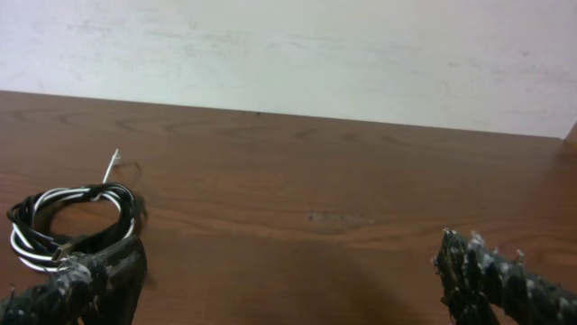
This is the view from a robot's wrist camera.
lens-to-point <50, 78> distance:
602 millimeters
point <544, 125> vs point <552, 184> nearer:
point <552, 184>
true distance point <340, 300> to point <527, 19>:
578 millimeters
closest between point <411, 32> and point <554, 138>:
point <411, 32>
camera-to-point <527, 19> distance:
505 millimeters
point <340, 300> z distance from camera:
266 millimeters
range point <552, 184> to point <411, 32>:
338 millimeters
